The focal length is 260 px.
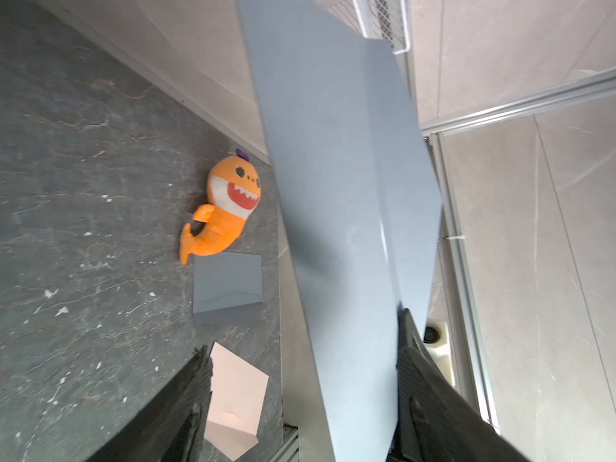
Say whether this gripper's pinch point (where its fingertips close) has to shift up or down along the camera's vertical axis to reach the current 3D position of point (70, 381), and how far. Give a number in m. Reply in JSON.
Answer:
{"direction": "down", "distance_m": 0.118}

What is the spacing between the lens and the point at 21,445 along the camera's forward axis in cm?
26.6

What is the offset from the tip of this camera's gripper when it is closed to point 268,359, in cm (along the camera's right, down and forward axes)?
(-9.9, 25.6, 56.8)

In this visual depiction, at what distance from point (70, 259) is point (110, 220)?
6.8 cm

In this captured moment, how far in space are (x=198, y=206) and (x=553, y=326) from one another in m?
0.771

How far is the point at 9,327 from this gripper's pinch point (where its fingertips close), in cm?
35.2

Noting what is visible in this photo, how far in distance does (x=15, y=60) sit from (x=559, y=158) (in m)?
0.963

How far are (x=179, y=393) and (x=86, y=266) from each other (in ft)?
1.173

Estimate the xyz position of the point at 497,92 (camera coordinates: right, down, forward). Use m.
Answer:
(0.442, -0.303, 0.592)

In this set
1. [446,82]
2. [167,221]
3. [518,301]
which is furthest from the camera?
[518,301]

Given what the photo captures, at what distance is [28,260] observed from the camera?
0.282 m

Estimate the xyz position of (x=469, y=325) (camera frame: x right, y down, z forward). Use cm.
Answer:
(36.7, 19.9, 59.8)

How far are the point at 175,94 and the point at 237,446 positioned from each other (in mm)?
649

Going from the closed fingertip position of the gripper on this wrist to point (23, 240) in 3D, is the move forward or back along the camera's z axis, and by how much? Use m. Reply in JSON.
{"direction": "forward", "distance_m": 0.183}

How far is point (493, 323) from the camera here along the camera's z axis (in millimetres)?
598

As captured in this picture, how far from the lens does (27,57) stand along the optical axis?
0.973 ft

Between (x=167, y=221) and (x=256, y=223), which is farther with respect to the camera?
(x=256, y=223)

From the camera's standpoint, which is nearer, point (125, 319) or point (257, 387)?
point (125, 319)

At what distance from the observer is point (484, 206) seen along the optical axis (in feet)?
2.094

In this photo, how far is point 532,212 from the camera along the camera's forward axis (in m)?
0.596

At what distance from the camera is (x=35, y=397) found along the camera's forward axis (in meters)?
0.278

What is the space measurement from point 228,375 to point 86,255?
34.0cm

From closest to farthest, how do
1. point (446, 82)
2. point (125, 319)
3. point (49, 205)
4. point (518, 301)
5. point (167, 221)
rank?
1. point (49, 205)
2. point (125, 319)
3. point (167, 221)
4. point (446, 82)
5. point (518, 301)

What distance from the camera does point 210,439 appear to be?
1.506 feet

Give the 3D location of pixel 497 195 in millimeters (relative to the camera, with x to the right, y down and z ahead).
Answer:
(462, -83, 630)

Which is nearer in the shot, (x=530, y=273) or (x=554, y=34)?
(x=554, y=34)

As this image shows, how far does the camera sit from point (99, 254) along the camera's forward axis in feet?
1.135
